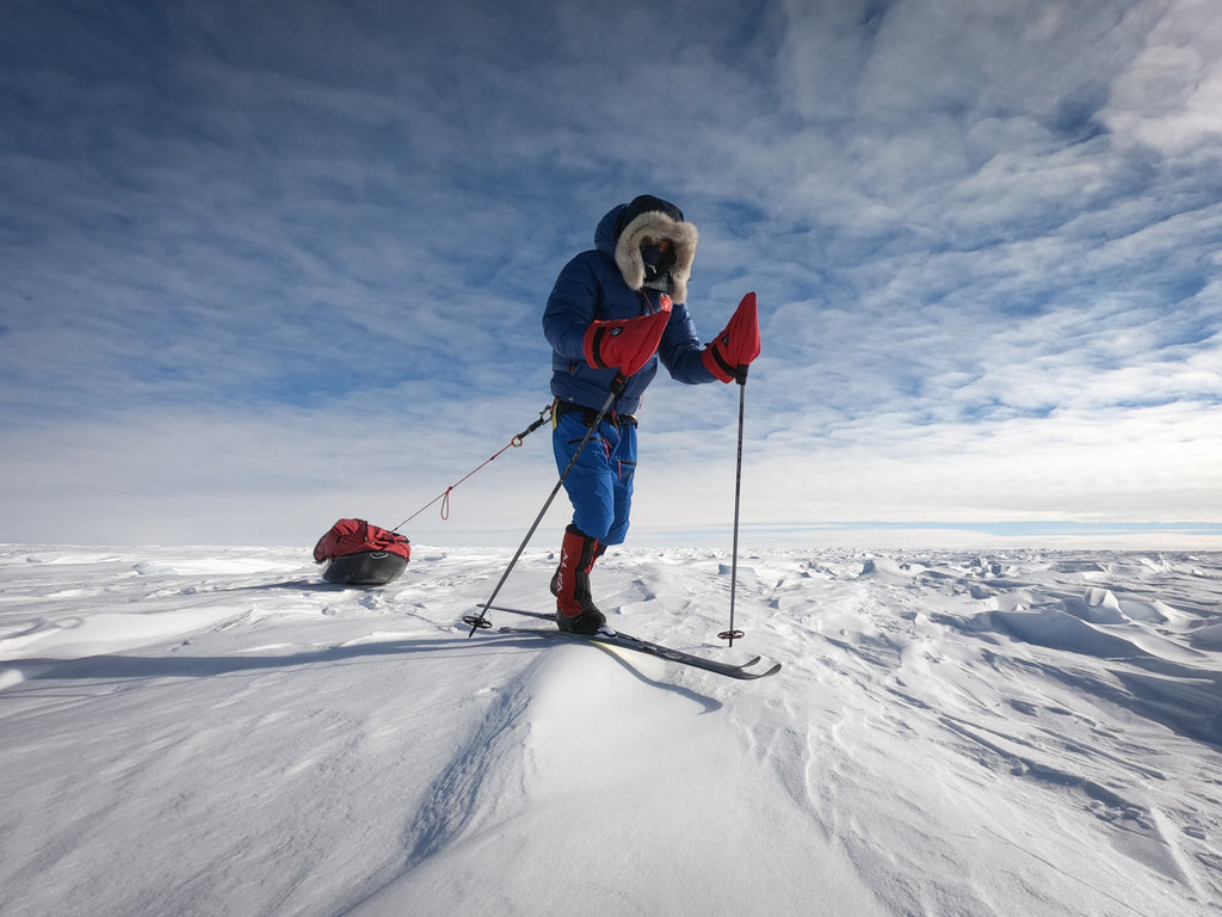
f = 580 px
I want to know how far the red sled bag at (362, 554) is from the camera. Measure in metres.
4.112 m
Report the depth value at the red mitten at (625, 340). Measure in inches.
85.3 in
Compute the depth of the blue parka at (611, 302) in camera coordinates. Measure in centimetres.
267.5 cm
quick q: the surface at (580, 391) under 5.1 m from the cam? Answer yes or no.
yes
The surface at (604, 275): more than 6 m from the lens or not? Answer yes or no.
no
